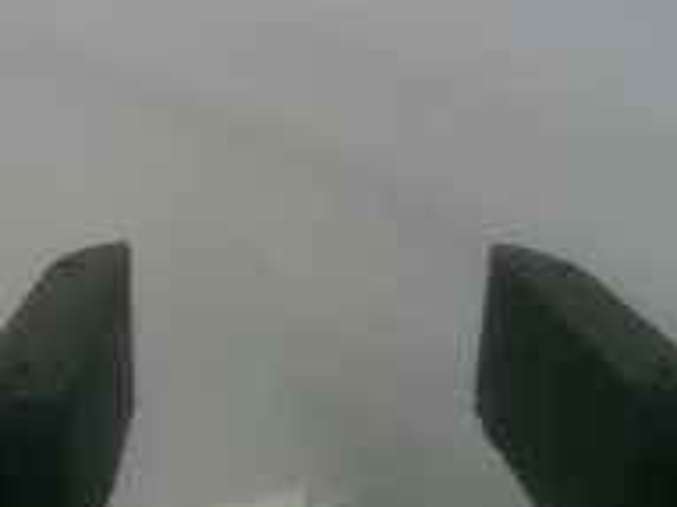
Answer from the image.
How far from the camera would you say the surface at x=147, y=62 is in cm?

17.6 cm

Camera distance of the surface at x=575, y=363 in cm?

8.1 cm

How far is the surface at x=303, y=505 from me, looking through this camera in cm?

13.4 cm

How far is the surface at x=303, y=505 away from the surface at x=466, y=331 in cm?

4.5 cm

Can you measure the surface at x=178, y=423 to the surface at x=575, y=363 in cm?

8.2 cm

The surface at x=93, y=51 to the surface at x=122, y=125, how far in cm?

2.3 cm

